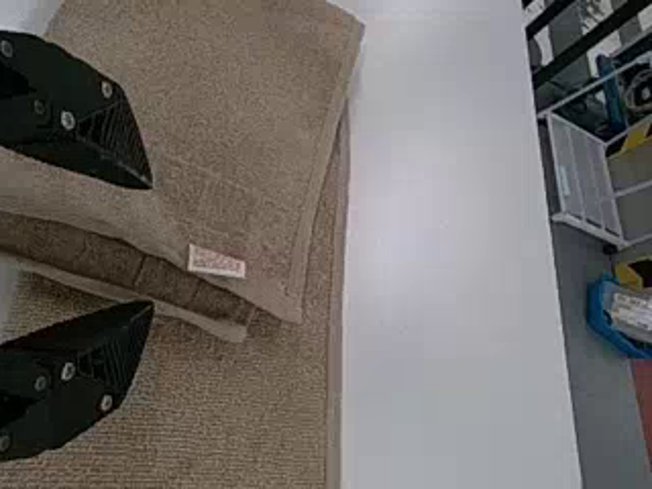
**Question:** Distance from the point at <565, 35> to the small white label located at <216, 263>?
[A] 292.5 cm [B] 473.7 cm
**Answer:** A

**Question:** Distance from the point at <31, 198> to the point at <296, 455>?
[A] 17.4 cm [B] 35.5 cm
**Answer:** A

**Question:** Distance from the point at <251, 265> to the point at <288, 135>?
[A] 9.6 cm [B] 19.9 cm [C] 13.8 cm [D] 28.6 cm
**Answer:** A

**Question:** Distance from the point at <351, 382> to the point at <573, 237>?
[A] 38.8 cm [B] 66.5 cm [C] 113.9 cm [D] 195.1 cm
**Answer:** D

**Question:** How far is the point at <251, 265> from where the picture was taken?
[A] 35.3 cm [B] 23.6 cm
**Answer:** B

